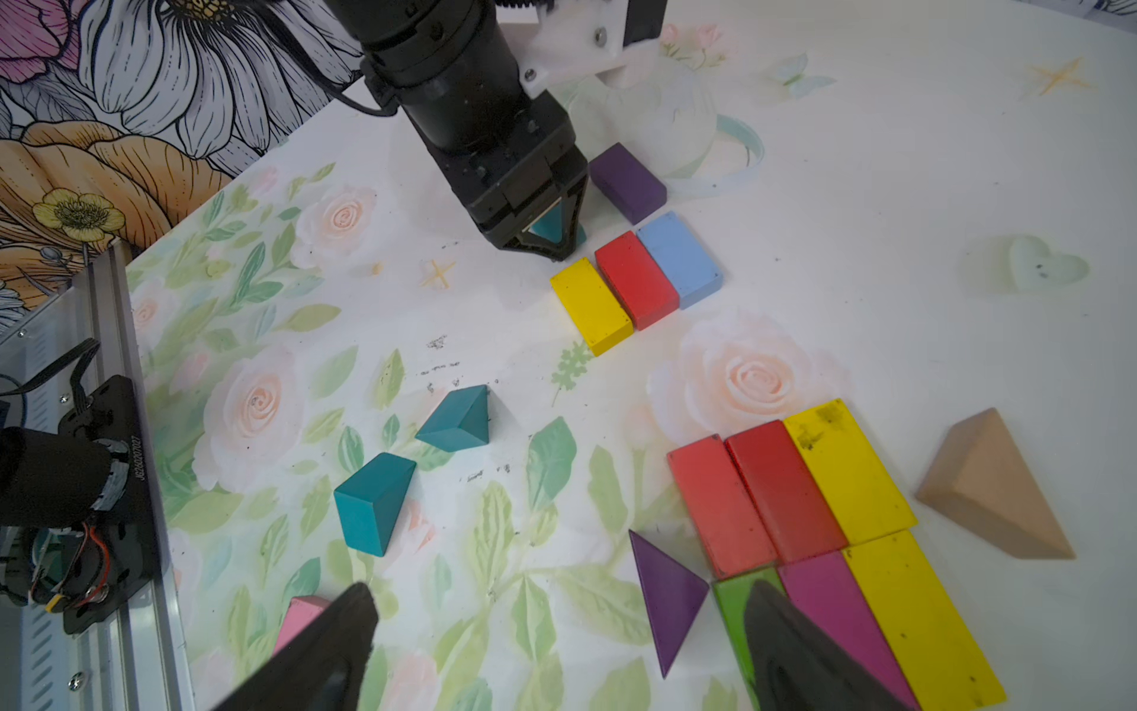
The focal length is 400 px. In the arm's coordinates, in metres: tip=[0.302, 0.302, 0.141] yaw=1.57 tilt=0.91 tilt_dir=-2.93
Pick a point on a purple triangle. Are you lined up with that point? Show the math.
Purple triangle: at (668, 599)
Where the gripper would land if it went straight down: (624, 579)
Error right in the picture: about 0.022 m
Error up in the picture: about -0.006 m
Picture right, in the arm's axes = (cos(yaw), sin(yaw)) = (cos(1.57), sin(1.57)) = (0.001, 1.000)
Picture up, in the arm's axes = (-sin(yaw), cos(yaw)) = (-1.000, 0.001)
Move = error right * picture right + error up * picture up = 0.022 * (0.001, 1.000) + (-0.006) * (-1.000, 0.001) = (0.006, 0.022) m
Target = tip + move = (0.302, 0.302) + (0.006, 0.022) = (0.308, 0.324) m
Distance to move = sqrt(0.006^2 + 0.022^2) = 0.023 m
Lined up (within 0.02 m)? 0.023 >= 0.02, so no
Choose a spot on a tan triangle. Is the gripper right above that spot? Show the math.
Tan triangle: at (996, 492)
Where the gripper would land if it went straight down: (624, 579)
Error right in the picture: about 0.156 m
Error up in the picture: about 0.034 m
Picture right, in the arm's axes = (cos(yaw), sin(yaw)) = (cos(1.57), sin(1.57)) = (0.001, 1.000)
Picture up, in the arm's axes = (-sin(yaw), cos(yaw)) = (-1.000, 0.001)
Move = error right * picture right + error up * picture up = 0.156 * (0.001, 1.000) + 0.034 * (-1.000, 0.001) = (-0.034, 0.156) m
Target = tip + move = (0.302, 0.302) + (-0.034, 0.156) = (0.268, 0.458) m
Distance to move = sqrt((-0.034)^2 + 0.156^2) = 0.160 m
Lined up (within 0.02 m)? 0.160 >= 0.02, so no
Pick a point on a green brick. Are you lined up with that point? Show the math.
Green brick: at (732, 596)
Where the gripper would land if it went straight down: (624, 579)
Error right in the picture: about 0.051 m
Error up in the picture: about -0.005 m
Picture right, in the arm's axes = (cos(yaw), sin(yaw)) = (cos(1.57), sin(1.57)) = (0.001, 1.000)
Picture up, in the arm's axes = (-sin(yaw), cos(yaw)) = (-1.000, 0.001)
Move = error right * picture right + error up * picture up = 0.051 * (0.001, 1.000) + (-0.005) * (-1.000, 0.001) = (0.005, 0.051) m
Target = tip + move = (0.302, 0.302) + (0.005, 0.051) = (0.307, 0.353) m
Distance to move = sqrt(0.005^2 + 0.051^2) = 0.051 m
Lined up (within 0.02 m)? 0.051 >= 0.02, so no
